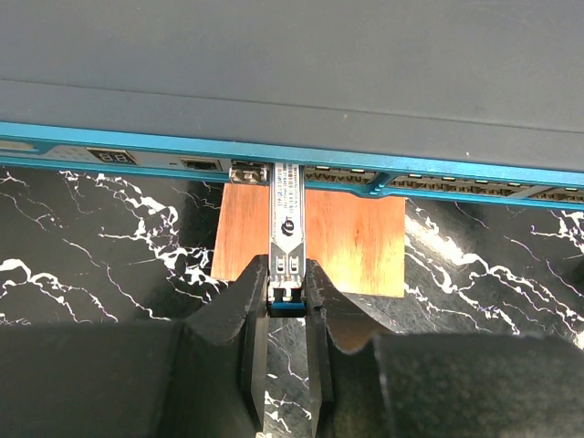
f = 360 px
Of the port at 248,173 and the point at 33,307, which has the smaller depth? port at 248,173
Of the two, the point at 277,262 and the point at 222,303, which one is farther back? point at 277,262
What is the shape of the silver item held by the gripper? It is long, narrow and roughly rectangular.
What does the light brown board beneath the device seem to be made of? It seems to be made of wood.
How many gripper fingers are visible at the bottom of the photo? There are two gripper fingers.
